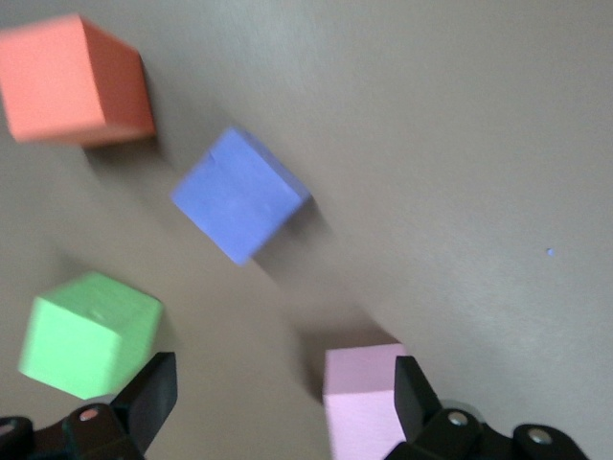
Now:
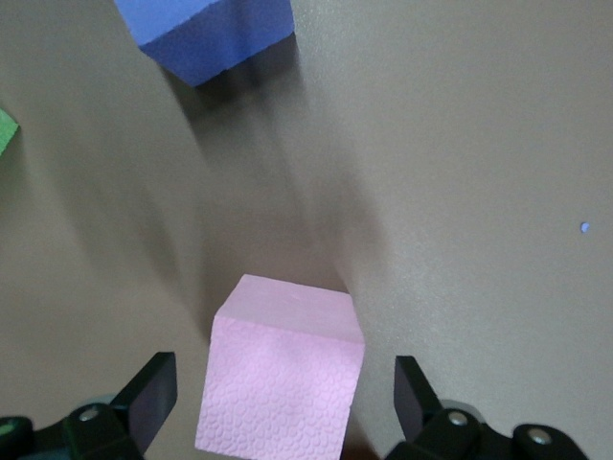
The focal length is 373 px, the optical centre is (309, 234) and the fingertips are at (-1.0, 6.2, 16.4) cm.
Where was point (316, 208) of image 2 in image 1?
[358, 290]
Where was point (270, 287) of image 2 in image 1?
[347, 357]
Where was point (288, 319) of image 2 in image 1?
[367, 382]
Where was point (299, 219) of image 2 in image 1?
[349, 301]
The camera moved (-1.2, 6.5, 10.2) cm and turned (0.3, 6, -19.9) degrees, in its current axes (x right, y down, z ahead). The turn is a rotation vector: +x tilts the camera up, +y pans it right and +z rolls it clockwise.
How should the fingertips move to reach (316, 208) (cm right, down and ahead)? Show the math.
In image 1: (358, 290)
Lens distortion: small
With the camera's turn undone = (358, 290) rotated by (-0.3, -6, 19.9) degrees = (297, 298)
Disparity in y = 298 − 208 = 90 px
Pixels from centre = 298 − 234 = 64 px
Depth = (focal length × move down − pixels from centre × move ahead) ÷ disparity = (373 × 6.5 − 64 × 10.2) ÷ 90 = (2424.5 − 652.8) ÷ 90 = 1771.7 ÷ 90 = 19.7 cm
Right of the camera = (x − centre x) × depth ÷ focal length = (316 − 309) × 19.7 ÷ 373 = 0.4 cm
Down from the camera = (y − centre y) × depth ÷ focal length = (208 − 234) × 19.7 ÷ 373 = -1.4 cm
Offset = (right, down, depth) − fingertips = (0.4, -1.4, 19.7) − (-1.0, 6.2, 16.4) = (1.4, -7.6, 3.3) cm
Between the fingers? no
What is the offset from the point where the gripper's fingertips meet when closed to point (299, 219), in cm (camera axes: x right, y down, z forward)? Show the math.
In image 1: (349, 301)
Lens distortion: small
With the camera's turn undone = (349, 301) rotated by (-0.3, -6, 19.9) degrees = (285, 306)
Disparity in y = 306 − 219 = 87 px
Pixels from centre = 306 − 234 = 72 px
Depth = (focal length × move down − pixels from centre × move ahead) ÷ disparity = (373 × 6.5 − 72 × 10.2) ÷ 87 = (2424.5 − 734.4) ÷ 87 = 1690.1 ÷ 87 = 19.4 cm
Right of the camera = (x − centre x) × depth ÷ focal length = (299 − 309) × 19.4 ÷ 373 = -0.5 cm
Down from the camera = (y − centre y) × depth ÷ focal length = (219 − 234) × 19.4 ÷ 373 = -0.8 cm
Offset = (right, down, depth) − fingertips = (-0.5, -0.8, 19.4) − (-1.0, 6.2, 16.4) = (0.5, -7.0, 3.0) cm
Between the fingers? no
